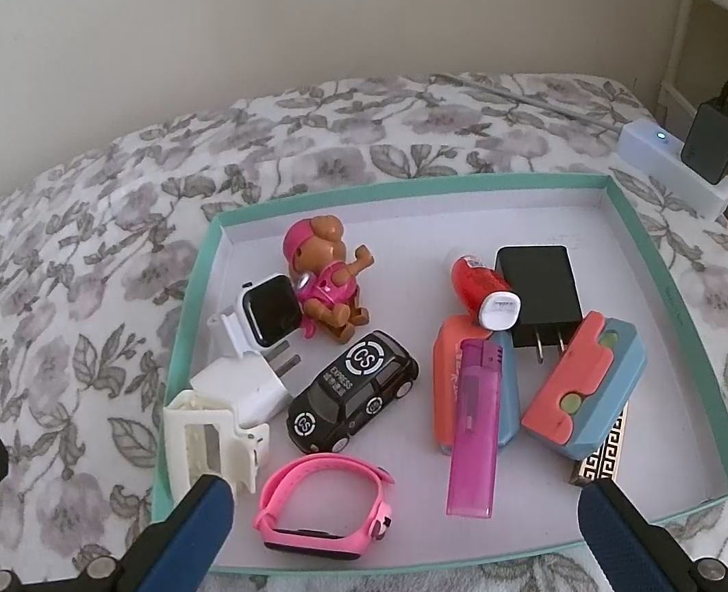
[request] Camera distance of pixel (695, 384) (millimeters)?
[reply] 177
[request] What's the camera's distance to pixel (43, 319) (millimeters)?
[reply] 318
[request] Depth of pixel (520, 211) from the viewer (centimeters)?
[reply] 28.7
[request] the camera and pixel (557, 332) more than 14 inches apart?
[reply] No.
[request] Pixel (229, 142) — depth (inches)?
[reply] 16.7
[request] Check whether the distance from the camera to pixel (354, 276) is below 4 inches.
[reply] No.
